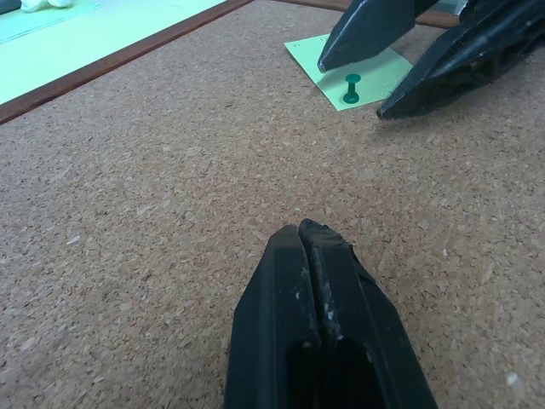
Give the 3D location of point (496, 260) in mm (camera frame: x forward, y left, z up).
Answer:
(98, -67, -16)

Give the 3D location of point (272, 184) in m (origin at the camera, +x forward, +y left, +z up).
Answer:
(0.128, 0.000, 0.008)

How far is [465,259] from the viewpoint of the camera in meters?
0.099

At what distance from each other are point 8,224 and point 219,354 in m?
0.102

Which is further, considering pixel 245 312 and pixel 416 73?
pixel 416 73

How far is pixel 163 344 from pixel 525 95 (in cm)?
18.2

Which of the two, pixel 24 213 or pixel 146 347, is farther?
pixel 24 213

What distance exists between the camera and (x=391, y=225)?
11.0 centimetres

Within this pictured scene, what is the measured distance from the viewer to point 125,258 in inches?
4.39

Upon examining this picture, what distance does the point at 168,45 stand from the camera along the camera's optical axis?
0.759 feet

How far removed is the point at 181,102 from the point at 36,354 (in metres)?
0.128

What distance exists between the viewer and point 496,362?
8.0 cm

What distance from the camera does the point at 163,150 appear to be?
0.149m

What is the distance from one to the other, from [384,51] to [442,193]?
0.370 feet

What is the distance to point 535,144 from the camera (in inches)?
5.09

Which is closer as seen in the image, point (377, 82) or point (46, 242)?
point (46, 242)

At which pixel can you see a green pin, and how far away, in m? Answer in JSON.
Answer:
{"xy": [351, 88], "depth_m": 0.158}

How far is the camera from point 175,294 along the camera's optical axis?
0.101m
